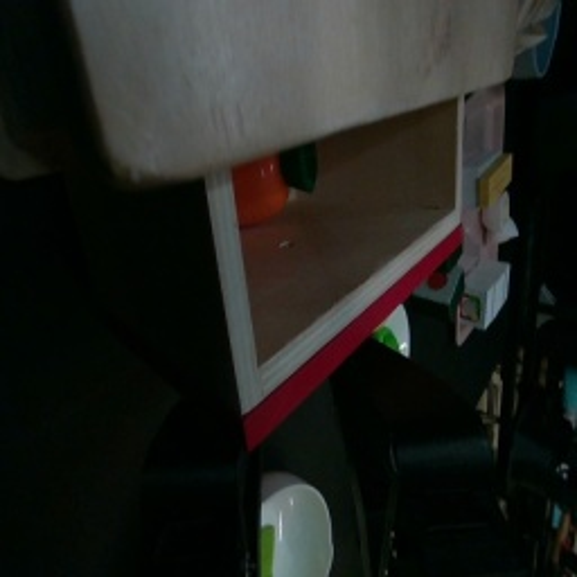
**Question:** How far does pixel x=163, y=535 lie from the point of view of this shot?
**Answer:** Approx. 6.8 cm.

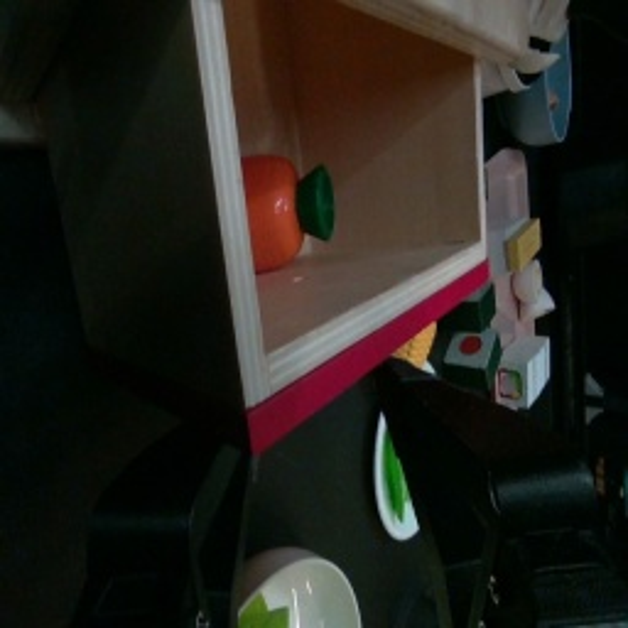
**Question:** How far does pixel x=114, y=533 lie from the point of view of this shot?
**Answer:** Approx. 6.8 cm.

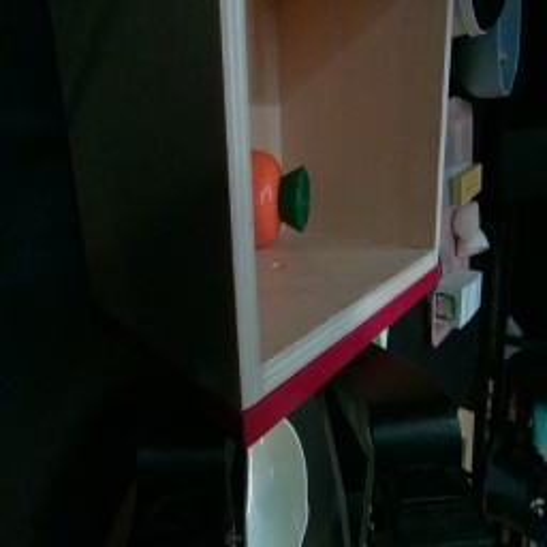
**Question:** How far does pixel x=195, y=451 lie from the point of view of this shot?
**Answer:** Approx. 6.9 cm.

